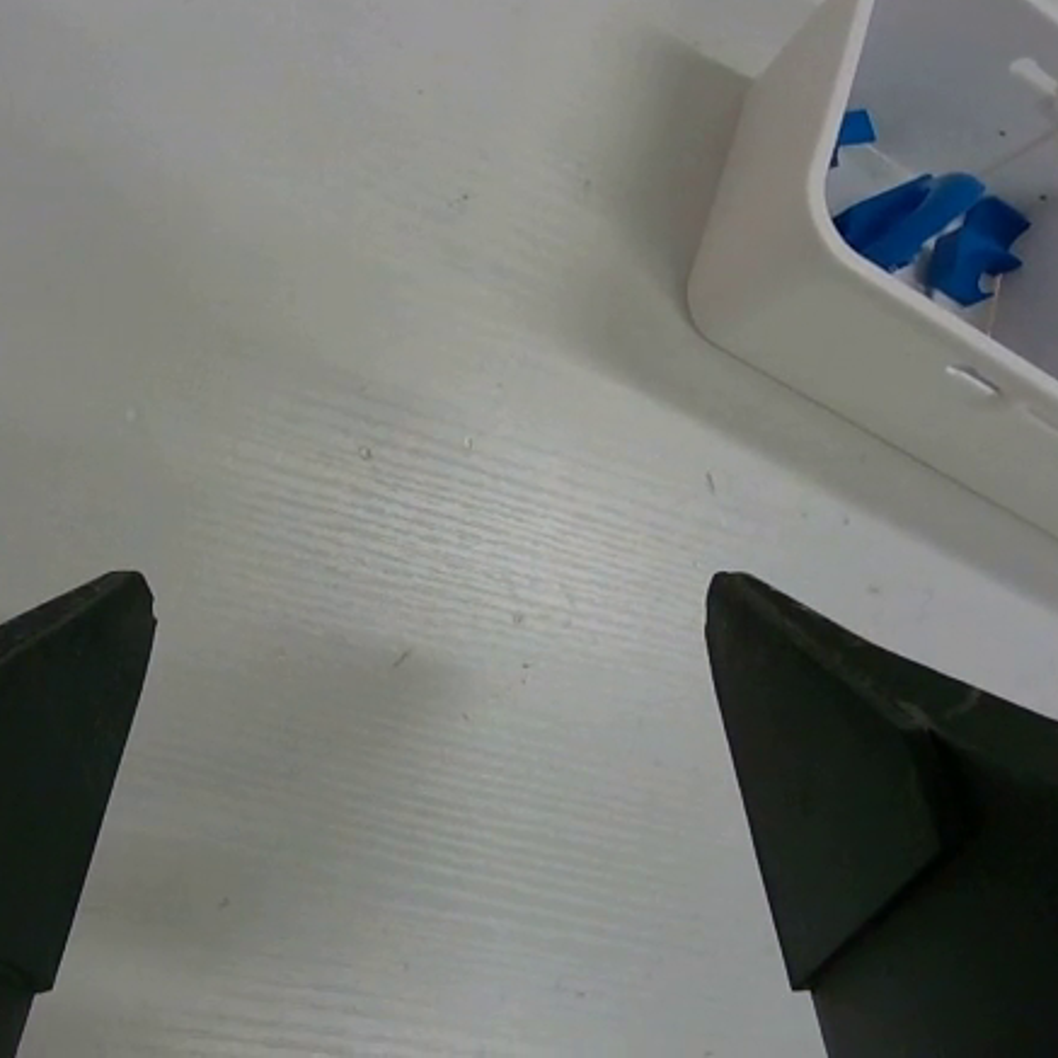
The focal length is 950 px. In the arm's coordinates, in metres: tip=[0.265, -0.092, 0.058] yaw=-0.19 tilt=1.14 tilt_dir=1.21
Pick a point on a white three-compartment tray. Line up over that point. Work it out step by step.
White three-compartment tray: pixel (974, 78)
Spot straight below the gripper: (354, 623)
Error right in the image ≈ 0.154 m
Error up in the image ≈ 0.144 m
Image right, in the arm's axes = (cos(yaw), sin(yaw)) = (cos(-0.19), sin(-0.19)) = (0.982, -0.189)
Image up, in the arm's axes = (-sin(yaw), cos(yaw)) = (0.189, 0.982)
Move = error right * image right + error up * image up = 0.154 * (0.982, -0.189) + 0.144 * (0.189, 0.982) = (0.178, 0.112) m
New position = tip + move = (0.265, -0.092) + (0.178, 0.112) = (0.443, 0.020) m
Distance to move = sqrt(0.178^2 + 0.112^2) = 0.210 m
Already lined up (within 0.02 m)? 0.210 >= 0.02, so no
